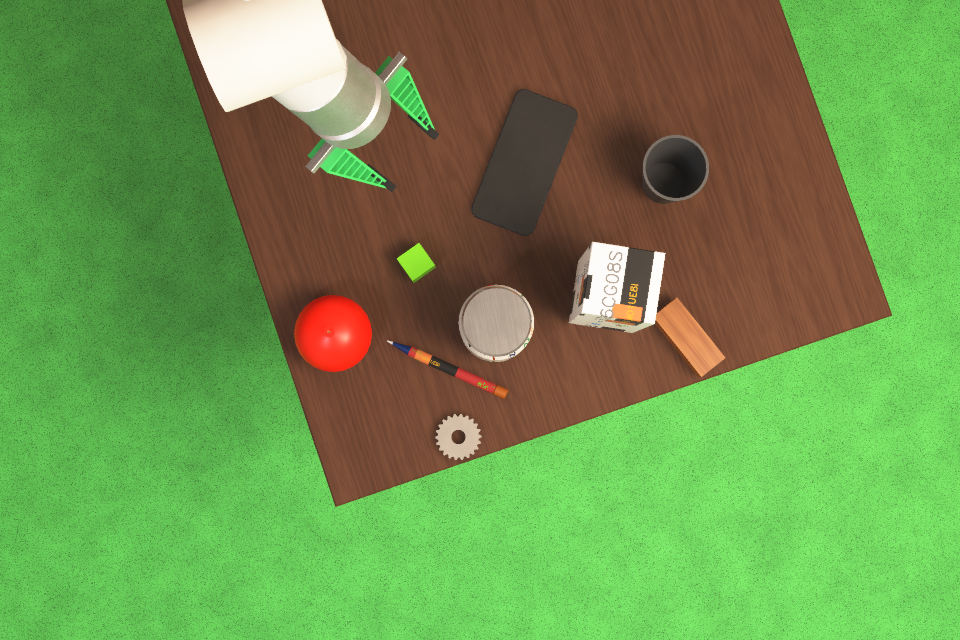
Give the depth of the phone @ x=524, y=162 relative to the camera. Reply in plain English. -> Close to 1.55 meters.
The cube @ x=416, y=262 to the gear @ x=448, y=441, how far? Reply in plain English. -> 0.20 meters or so.
How far from the camera would you say the gear @ x=448, y=441 is? Reply in plain English. -> 1.54 meters or so.
Estimate the distance between the camera and the jar @ x=496, y=323. Reply in plain English. -> Around 1.42 meters.
Distance of the spot at x=938, y=627 from the lens? Reply in plain English. -> Depth: 2.16 meters.
Checking: how far is the cube @ x=416, y=262 from my camera right now? Reply in plain English. -> 1.53 meters from the camera.
Find the depth of the spot at x=517, y=368. Reply in plain English. -> I'd estimate 1.55 meters.
